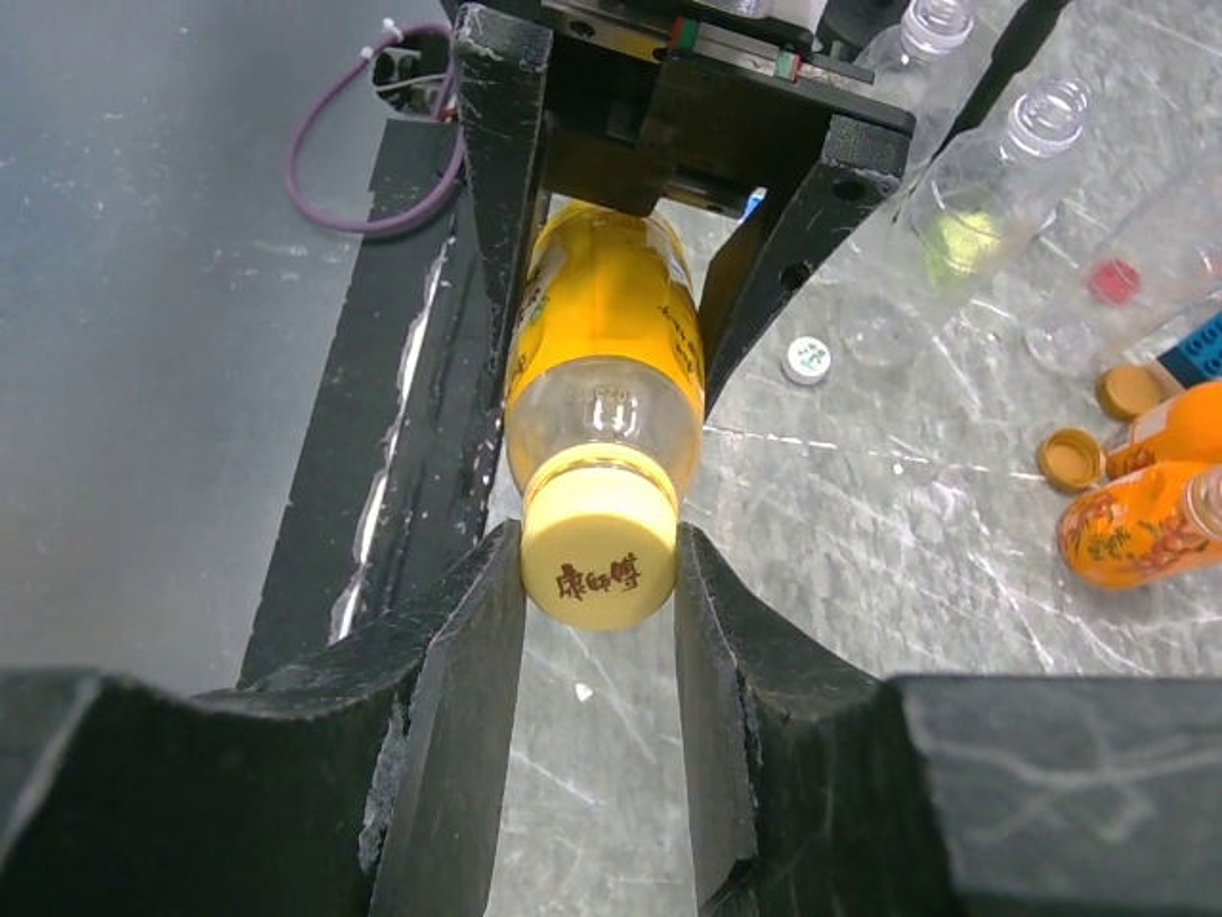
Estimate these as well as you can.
From the camera's viewpoint, the closer of the yellow cap seen at (x=600, y=507) and the juice bottle seen at (x=1180, y=428) is the yellow cap.
Side to side, the width of the yellow cap seen at (x=600, y=507) is about 27 mm.
